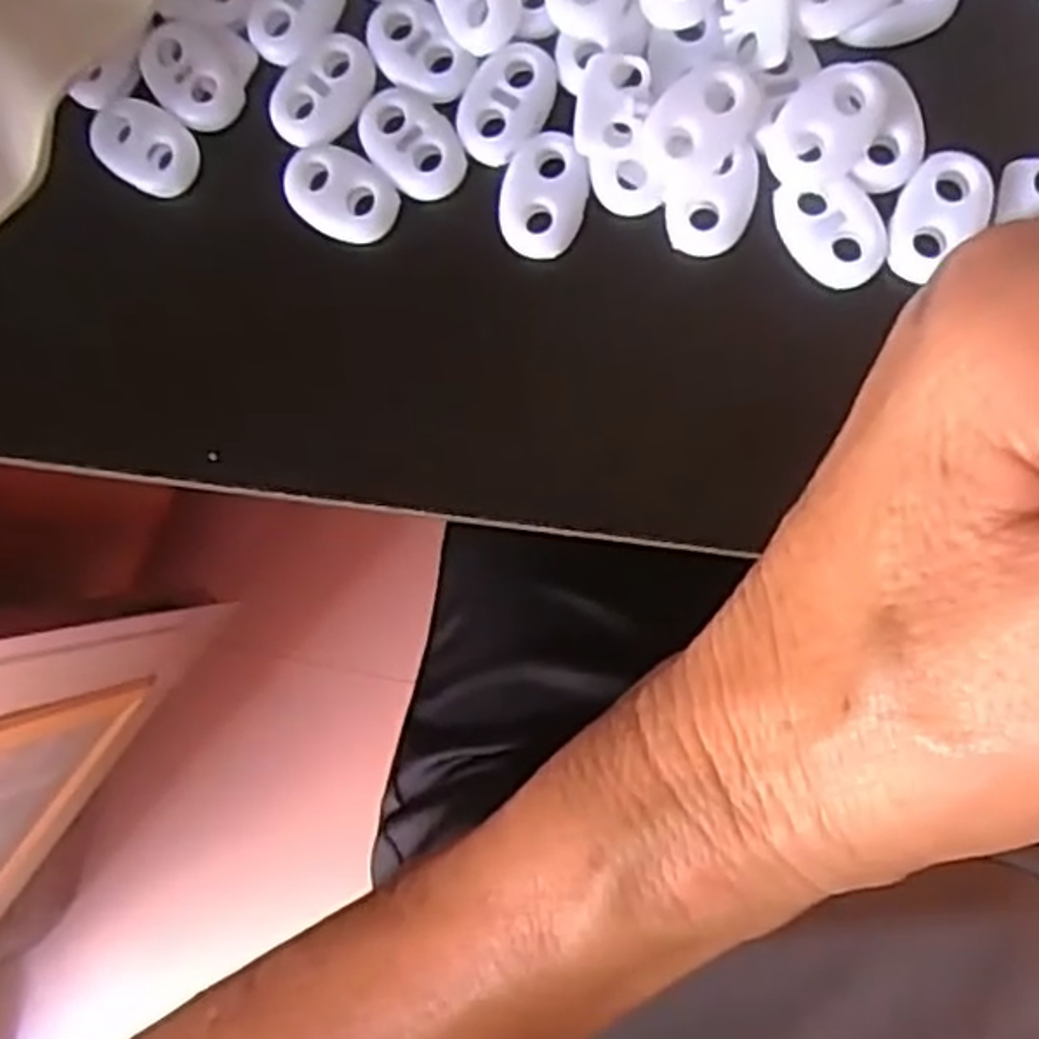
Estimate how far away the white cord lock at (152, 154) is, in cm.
20.7
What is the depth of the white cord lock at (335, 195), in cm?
19.8
